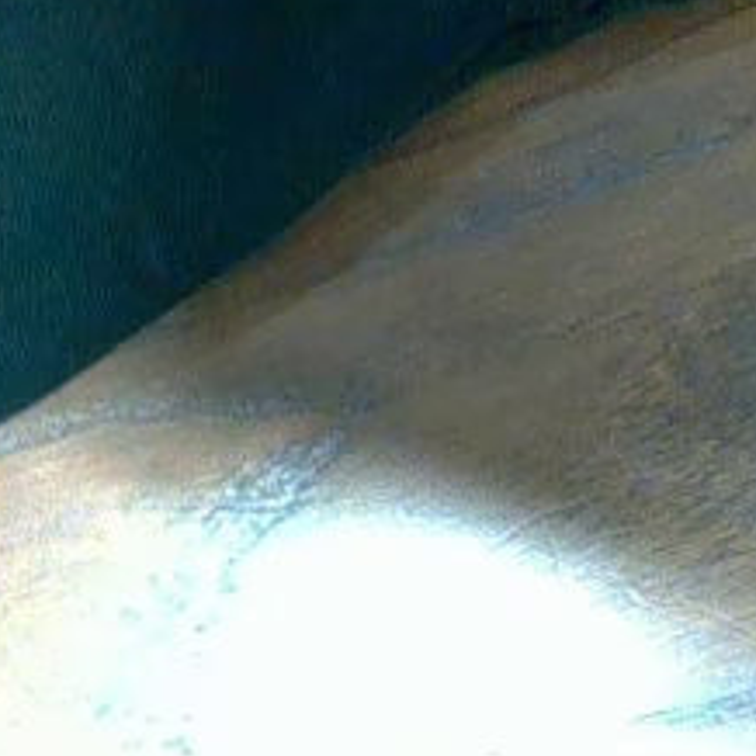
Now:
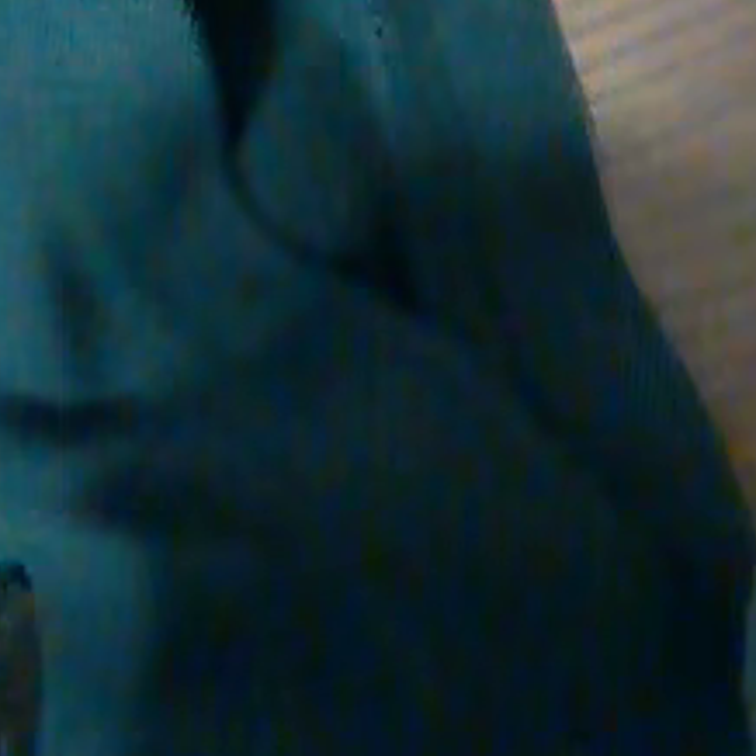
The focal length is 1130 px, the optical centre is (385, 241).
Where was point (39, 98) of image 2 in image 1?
out of view
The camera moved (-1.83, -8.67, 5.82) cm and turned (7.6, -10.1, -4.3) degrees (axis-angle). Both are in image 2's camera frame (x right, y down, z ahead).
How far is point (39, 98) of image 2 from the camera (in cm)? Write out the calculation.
In image 1: out of view, so can't triangulate
Depth by eye ≈ 14.0 cm
